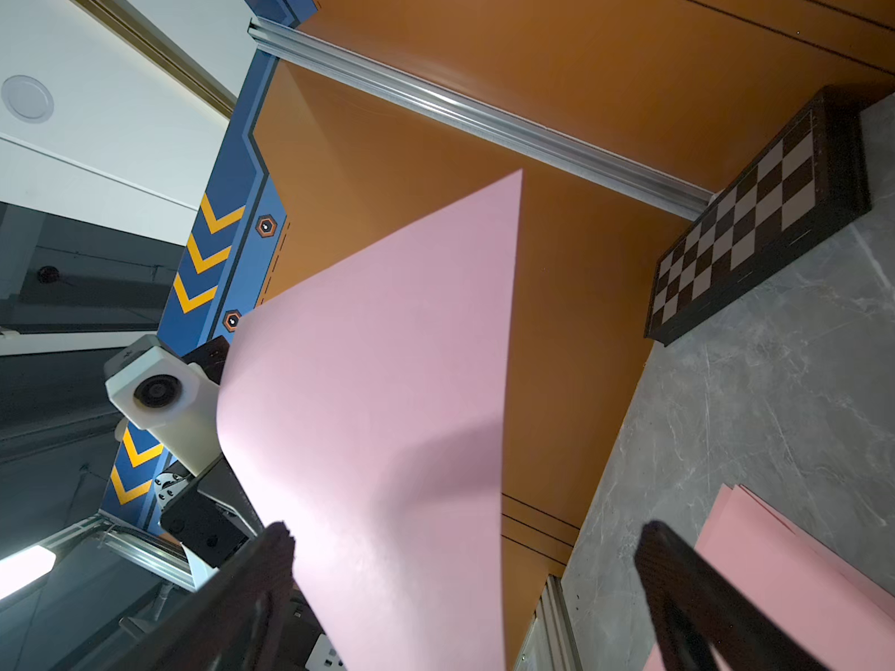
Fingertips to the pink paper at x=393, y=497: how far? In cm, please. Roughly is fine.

Approx. 3 centimetres

